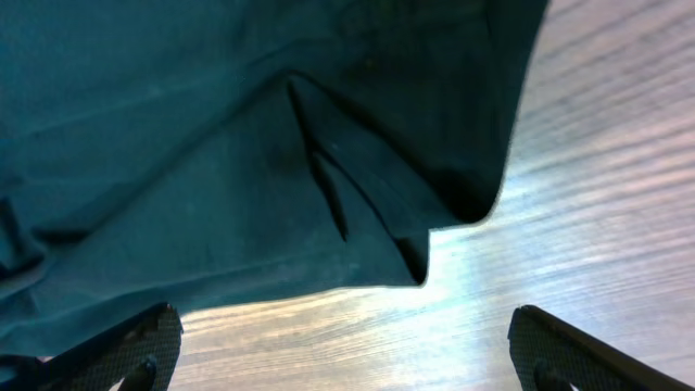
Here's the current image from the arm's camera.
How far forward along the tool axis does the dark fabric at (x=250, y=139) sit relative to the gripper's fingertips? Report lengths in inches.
3.1 inches.

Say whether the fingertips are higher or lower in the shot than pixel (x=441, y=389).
Higher.

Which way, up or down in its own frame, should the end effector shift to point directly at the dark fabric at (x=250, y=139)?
Up.

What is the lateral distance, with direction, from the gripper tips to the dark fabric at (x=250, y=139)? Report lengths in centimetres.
Left 4.2 centimetres.

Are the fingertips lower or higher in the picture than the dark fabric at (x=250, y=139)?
Lower.

